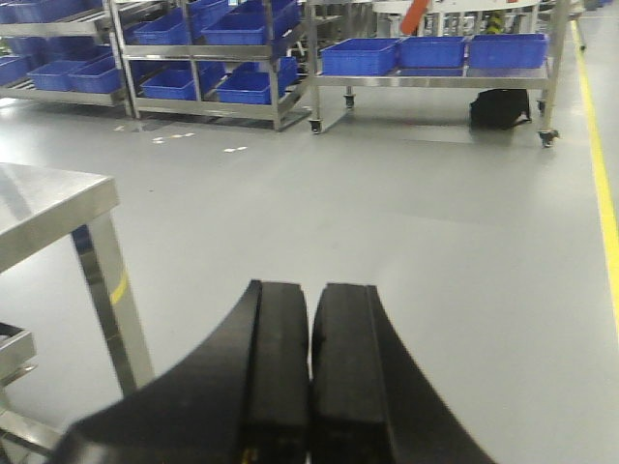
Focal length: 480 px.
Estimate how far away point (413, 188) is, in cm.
230.5
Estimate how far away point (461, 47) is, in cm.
295.5
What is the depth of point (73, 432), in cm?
6.4
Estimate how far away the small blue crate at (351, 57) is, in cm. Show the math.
Real span ≈ 47.6 cm
Edges: (322, 57), (396, 57)
Span in pixels = 396 - 322 = 74 px
Depth = focal length * real span / span in pixels = 480 * 47.6 / 74 = 308.8 cm
